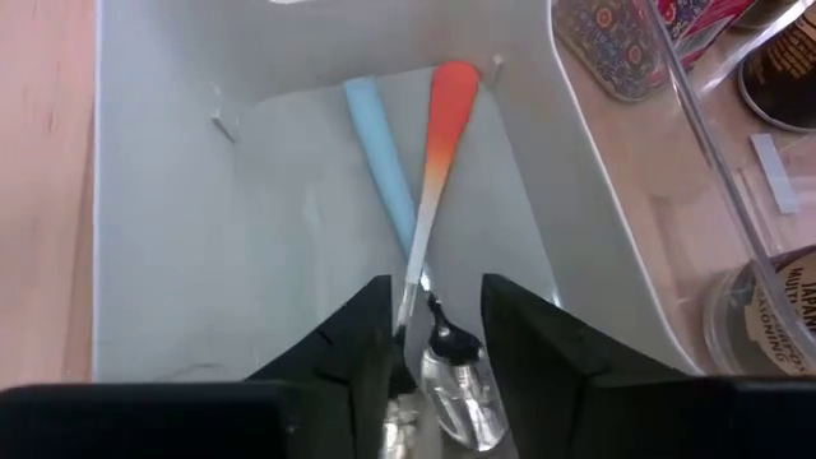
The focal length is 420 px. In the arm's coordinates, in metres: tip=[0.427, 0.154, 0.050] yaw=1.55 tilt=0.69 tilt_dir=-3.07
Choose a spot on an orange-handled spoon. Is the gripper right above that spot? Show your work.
Orange-handled spoon: at (443, 128)
Where the gripper would land: (443, 324)
Offset right in the image: about 0.002 m
Offset up in the image: about 0.085 m
Image right, in the arm's axes = (cos(yaw), sin(yaw)) = (cos(1.55), sin(1.55)) = (0.021, 1.000)
Image up, in the arm's axes = (-sin(yaw), cos(yaw)) = (-1.000, 0.021)
Move = offset right * image right + offset up * image up = 0.002 * (0.021, 1.000) + 0.085 * (-1.000, 0.021) = (-0.085, 0.004) m
New position = tip + move = (0.427, 0.154) + (-0.085, 0.004) = (0.342, 0.158) m
Distance to move = sqrt((-0.085)^2 + 0.004^2) = 0.085 m
Lined up (within 0.02 m)? 0.085 >= 0.02, so no
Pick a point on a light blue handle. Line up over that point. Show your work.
Light blue handle: at (378, 147)
Where the gripper would land: (443, 324)
Offset right in the image: about -0.027 m
Offset up in the image: about 0.075 m
Image right, in the arm's axes = (cos(yaw), sin(yaw)) = (cos(1.55), sin(1.55)) = (0.021, 1.000)
Image up, in the arm's axes = (-sin(yaw), cos(yaw)) = (-1.000, 0.021)
Move = offset right * image right + offset up * image up = -0.027 * (0.021, 1.000) + 0.075 * (-1.000, 0.021) = (-0.076, -0.025) m
New position = tip + move = (0.427, 0.154) + (-0.076, -0.025) = (0.351, 0.129) m
Distance to move = sqrt((-0.076)^2 + (-0.025)^2) = 0.080 m
Already lined up (within 0.02 m)? 0.080 >= 0.02, so no
